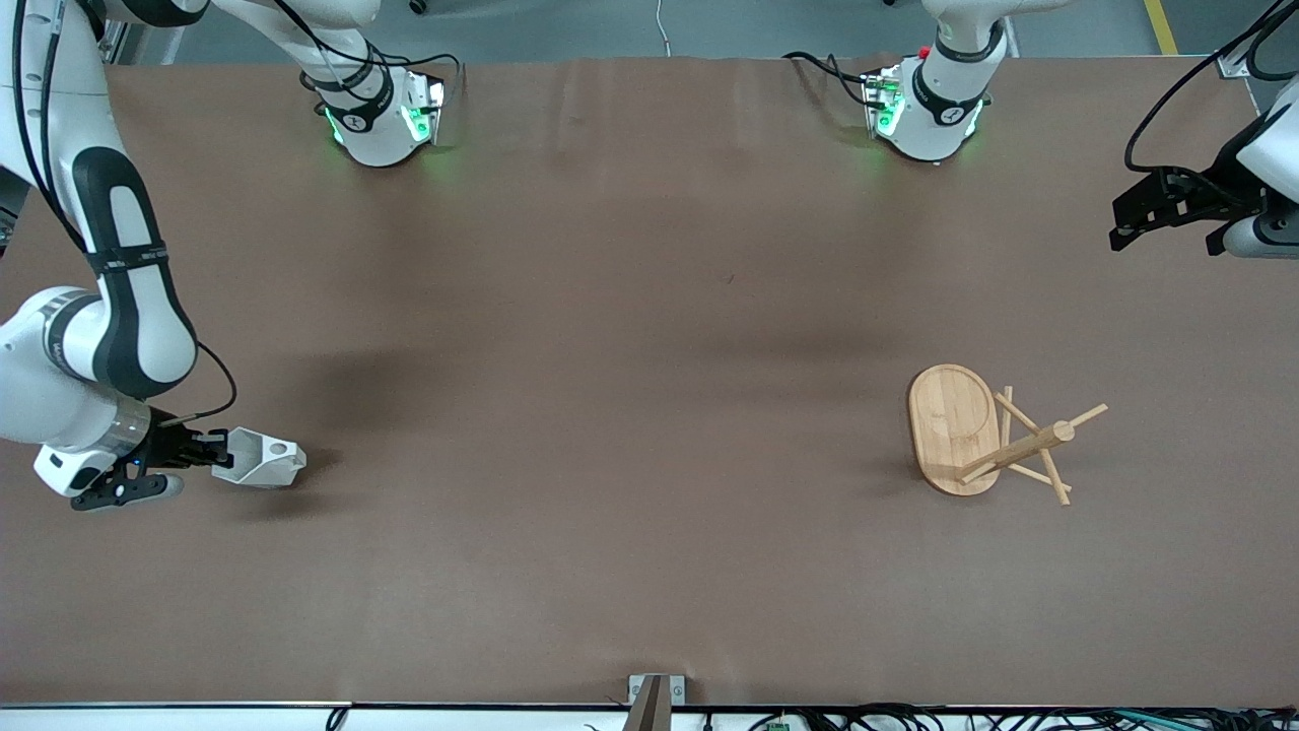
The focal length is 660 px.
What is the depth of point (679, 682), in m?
0.96
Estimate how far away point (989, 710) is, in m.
0.95
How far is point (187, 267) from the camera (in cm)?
124.1
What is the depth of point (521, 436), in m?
1.11
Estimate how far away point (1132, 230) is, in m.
0.62
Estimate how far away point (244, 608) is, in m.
1.02
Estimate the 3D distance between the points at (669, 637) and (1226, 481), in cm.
91.6
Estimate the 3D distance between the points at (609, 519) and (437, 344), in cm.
43.3
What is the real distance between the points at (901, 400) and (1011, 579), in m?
0.31
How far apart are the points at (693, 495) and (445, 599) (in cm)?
41.6
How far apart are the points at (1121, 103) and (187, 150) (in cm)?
187.2
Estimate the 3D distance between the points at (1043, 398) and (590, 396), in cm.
76.2
